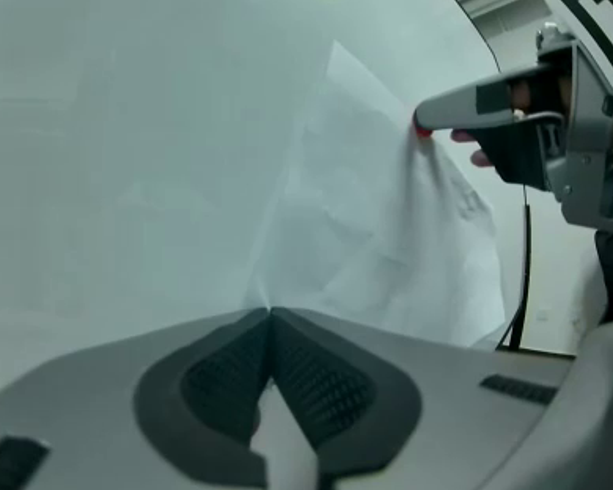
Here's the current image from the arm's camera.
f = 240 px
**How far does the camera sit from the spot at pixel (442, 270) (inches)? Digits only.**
8.0

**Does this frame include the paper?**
yes

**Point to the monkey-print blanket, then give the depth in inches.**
not in the image

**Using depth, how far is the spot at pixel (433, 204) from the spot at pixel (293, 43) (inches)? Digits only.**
6.6

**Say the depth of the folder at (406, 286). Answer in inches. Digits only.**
no folder visible

